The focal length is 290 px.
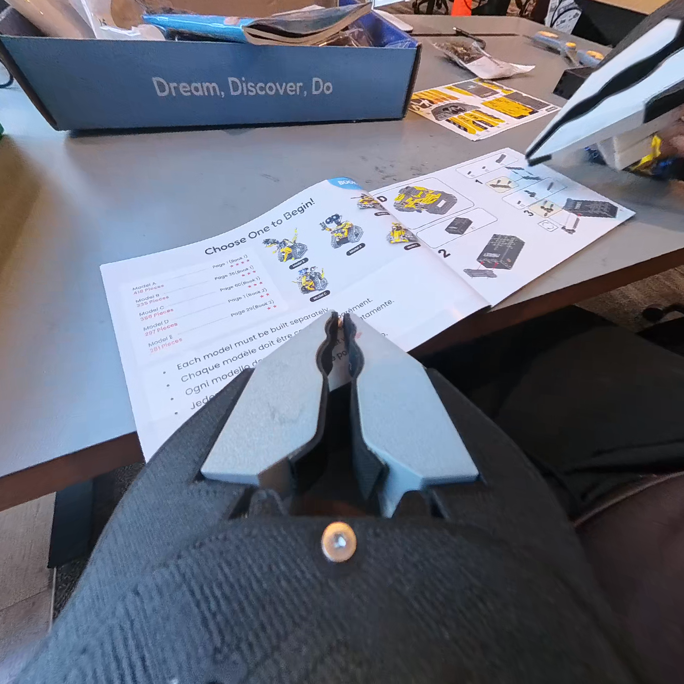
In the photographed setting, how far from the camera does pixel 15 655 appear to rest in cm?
52.7

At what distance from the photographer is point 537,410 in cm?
25.0

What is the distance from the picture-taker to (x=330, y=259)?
17.4 centimetres

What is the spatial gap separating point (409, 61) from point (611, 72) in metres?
0.161

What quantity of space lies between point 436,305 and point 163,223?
181 millimetres

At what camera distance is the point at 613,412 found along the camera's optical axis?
0.240 meters

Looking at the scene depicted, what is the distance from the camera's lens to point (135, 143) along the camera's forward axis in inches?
9.48

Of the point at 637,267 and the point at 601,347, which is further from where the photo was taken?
the point at 601,347

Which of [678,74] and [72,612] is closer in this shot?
[72,612]

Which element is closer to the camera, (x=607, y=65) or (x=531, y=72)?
(x=607, y=65)

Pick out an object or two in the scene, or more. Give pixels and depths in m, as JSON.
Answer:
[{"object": "open instruction booklet", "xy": [333, 266], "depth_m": 0.172}, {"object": "grey table", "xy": [185, 177], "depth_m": 0.219}, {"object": "open blue cardboard box", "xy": [222, 85], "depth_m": 0.241}]

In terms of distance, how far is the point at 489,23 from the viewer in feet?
2.102

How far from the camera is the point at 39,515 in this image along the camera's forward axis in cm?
64.4

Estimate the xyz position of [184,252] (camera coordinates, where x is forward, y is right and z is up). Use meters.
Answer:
(0.174, -0.096, 0.054)

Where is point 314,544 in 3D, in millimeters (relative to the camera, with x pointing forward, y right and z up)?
(50, -5, -35)

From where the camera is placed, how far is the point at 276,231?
0.188m

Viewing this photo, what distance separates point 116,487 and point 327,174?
2.822 ft

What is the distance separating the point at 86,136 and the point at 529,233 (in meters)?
0.363
